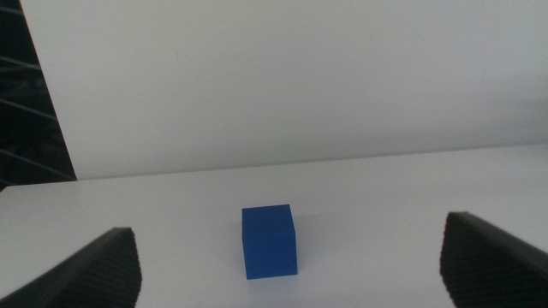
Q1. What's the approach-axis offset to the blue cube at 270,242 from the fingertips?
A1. 8.0in

